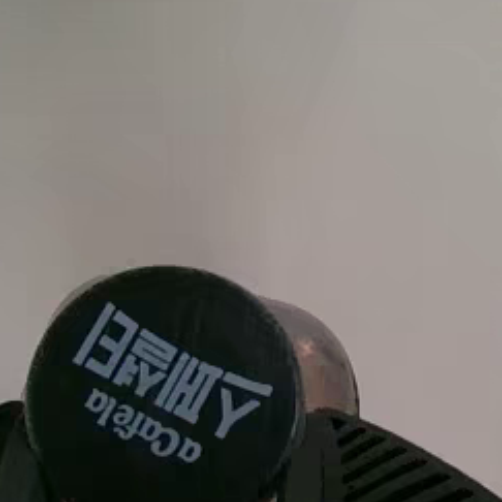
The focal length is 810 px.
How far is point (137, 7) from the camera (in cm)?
36.2
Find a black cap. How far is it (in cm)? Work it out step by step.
Position in the image: (164, 401)
Endpoints: (37, 350), (287, 453)
Span in the image = sqrt((287 - 37)^2 + (453 - 350)^2) = 270 px
True span: about 3.7 cm
Distance = focal length * true span / span in the image = 810 * 3.7 / 270 = 11.1 cm
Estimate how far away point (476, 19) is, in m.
0.36
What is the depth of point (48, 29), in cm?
35.9
